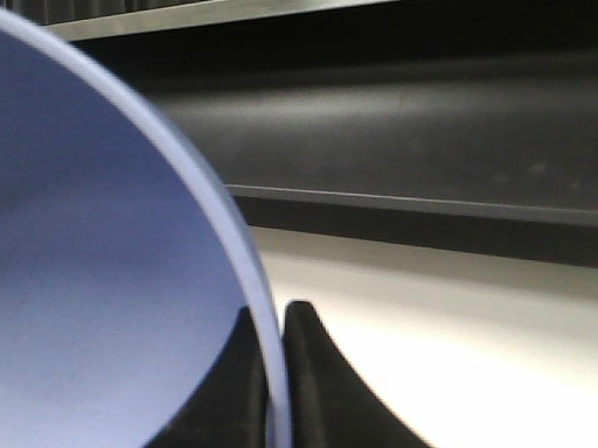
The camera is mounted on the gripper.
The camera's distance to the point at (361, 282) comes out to thirty-nine centimetres.
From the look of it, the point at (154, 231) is fourteen centimetres from the camera.
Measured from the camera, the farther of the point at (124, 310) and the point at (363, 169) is the point at (363, 169).
